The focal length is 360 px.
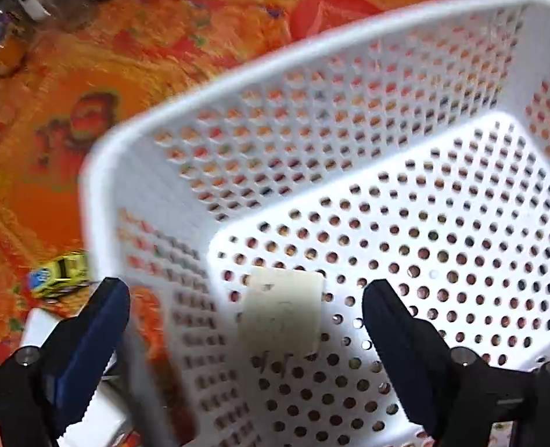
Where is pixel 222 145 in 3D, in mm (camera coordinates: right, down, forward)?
(-28, -42, 189)

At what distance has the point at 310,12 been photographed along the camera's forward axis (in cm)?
34.6

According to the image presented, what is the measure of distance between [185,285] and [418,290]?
14.9 centimetres

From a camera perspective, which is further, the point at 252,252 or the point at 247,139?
the point at 252,252

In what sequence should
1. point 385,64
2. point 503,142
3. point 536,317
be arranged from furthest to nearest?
point 503,142 > point 536,317 > point 385,64

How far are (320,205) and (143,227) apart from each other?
0.417ft

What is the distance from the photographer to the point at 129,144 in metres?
0.16

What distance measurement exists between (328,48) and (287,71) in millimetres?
23

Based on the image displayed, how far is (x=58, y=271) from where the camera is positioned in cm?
25.7

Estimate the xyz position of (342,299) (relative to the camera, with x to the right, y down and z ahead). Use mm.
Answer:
(44, 50, 228)

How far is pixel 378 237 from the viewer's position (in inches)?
9.29

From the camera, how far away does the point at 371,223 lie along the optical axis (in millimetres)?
241

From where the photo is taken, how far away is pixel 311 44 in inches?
6.06

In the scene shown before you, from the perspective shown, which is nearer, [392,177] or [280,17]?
[392,177]

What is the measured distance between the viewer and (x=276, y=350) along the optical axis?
22.2cm

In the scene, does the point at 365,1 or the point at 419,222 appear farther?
the point at 365,1

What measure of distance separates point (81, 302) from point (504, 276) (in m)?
0.34

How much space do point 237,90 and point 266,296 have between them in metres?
0.13

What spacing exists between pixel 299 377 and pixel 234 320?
58 millimetres

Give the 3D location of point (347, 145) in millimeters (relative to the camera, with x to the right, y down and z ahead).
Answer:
(48, -51, 230)

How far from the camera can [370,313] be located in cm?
10.8

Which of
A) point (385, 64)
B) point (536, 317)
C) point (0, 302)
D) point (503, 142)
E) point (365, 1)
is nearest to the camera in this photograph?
point (385, 64)

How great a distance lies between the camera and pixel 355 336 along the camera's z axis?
0.729ft
